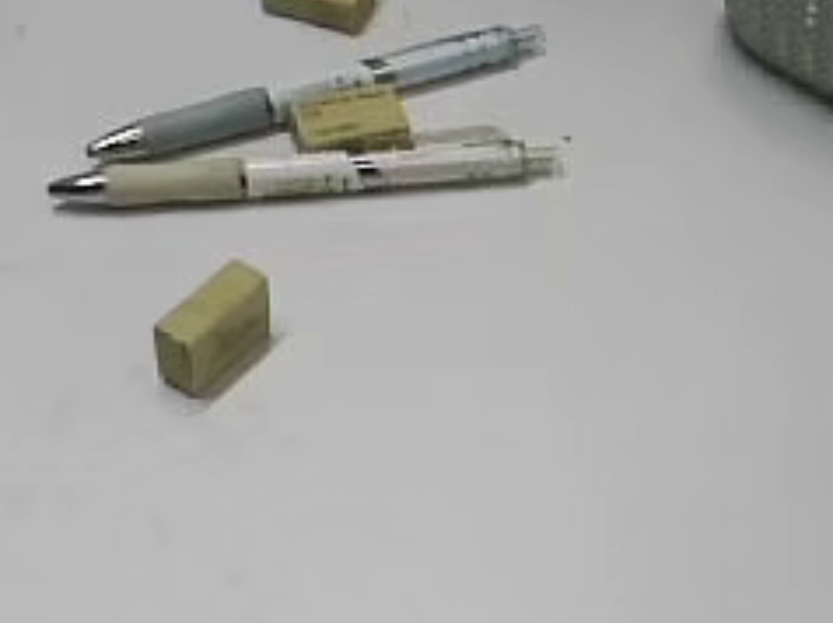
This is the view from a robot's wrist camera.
> 20 mm wide hole, the tan eraser at (215, 330) pass or not
Answer yes or no.
No
> Please tell me the depth of the tan eraser at (215, 330) as seen from the camera. Answer in millimeters. Use a full sentence.
The depth of the tan eraser at (215, 330) is 434 mm.
